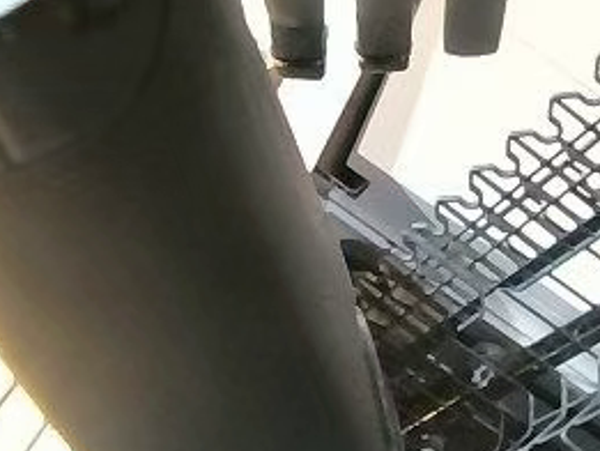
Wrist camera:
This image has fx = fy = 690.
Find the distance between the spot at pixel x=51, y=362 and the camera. 6.7 cm
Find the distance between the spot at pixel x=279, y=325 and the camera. 7.1 cm
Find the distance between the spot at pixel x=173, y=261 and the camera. 6.2 cm
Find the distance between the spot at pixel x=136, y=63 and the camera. 5.2 cm
